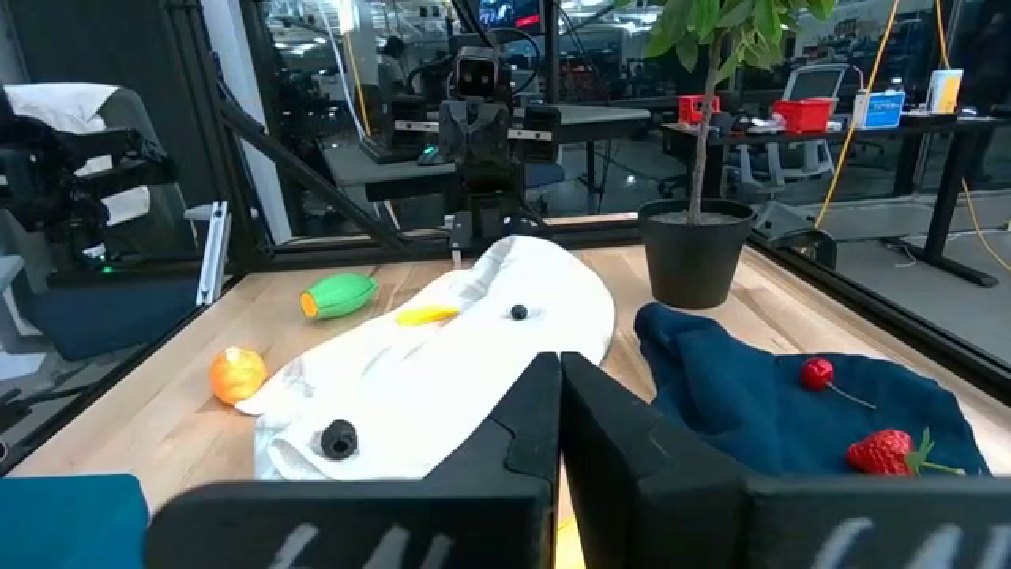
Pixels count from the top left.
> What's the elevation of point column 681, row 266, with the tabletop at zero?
about 4.8 cm
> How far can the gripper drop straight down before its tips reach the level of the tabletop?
about 18.7 cm
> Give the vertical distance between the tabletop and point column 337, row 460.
about 2.6 cm
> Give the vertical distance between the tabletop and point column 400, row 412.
about 2.1 cm
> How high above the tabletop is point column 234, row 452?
about 0.0 cm
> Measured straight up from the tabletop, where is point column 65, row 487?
about 6.5 cm
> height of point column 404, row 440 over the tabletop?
about 2.2 cm
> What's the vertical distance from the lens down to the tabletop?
about 24.8 cm
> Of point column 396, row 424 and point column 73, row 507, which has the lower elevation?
point column 396, row 424
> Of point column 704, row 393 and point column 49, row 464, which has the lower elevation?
point column 49, row 464
